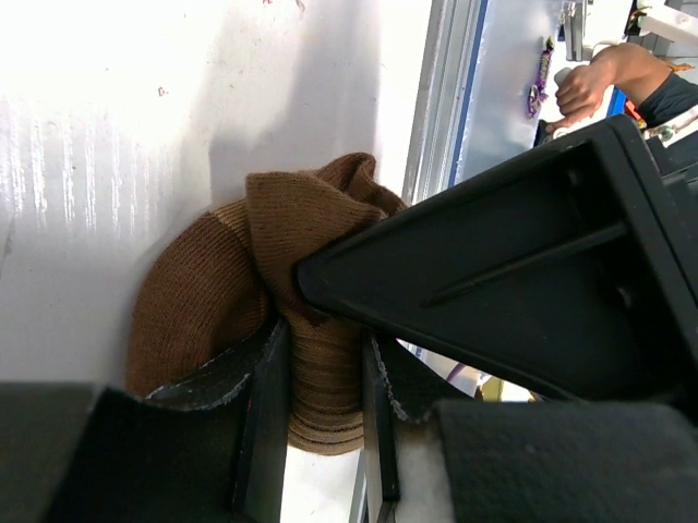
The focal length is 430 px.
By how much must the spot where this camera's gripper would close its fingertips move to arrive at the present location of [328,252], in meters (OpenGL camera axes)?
(0.001, 0.021, 0.036)

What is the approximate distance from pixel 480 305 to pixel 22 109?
0.103 m

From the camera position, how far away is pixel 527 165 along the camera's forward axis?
0.099 m

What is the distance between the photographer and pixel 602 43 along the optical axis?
878 millimetres

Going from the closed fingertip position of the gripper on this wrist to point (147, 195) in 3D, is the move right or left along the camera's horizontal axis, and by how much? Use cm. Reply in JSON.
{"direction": "left", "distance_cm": 3.9}

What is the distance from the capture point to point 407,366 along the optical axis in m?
0.092

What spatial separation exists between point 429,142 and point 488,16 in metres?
0.110

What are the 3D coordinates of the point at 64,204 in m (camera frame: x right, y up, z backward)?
(-0.054, 0.011, -0.081)

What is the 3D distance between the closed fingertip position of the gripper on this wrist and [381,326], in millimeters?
41

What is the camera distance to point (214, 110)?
0.107m

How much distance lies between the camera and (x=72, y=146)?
79mm

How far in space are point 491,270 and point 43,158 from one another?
0.319 feet

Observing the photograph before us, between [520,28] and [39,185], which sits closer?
[39,185]

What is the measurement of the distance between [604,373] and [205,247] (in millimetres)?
104

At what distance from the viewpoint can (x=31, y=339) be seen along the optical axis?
3.20 inches

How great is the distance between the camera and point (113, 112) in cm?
8.5

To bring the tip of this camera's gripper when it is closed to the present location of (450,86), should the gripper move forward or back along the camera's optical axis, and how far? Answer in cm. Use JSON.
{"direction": "forward", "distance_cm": 11.2}

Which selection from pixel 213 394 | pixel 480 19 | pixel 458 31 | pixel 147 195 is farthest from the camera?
pixel 480 19

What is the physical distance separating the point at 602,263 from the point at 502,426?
0.090m

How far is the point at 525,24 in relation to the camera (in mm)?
423

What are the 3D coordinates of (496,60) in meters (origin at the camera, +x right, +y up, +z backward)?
(0.123, 0.168, -0.348)

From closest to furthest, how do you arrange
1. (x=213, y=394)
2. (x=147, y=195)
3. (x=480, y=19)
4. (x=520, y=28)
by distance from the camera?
(x=213, y=394) < (x=147, y=195) < (x=480, y=19) < (x=520, y=28)

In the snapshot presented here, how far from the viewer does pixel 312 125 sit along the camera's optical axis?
14.7 centimetres

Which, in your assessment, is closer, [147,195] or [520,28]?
[147,195]

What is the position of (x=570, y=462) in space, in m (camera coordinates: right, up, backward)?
(0.016, -0.014, -0.031)

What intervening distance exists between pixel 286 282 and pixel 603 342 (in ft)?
0.271

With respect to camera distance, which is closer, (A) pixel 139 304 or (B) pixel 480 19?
(A) pixel 139 304
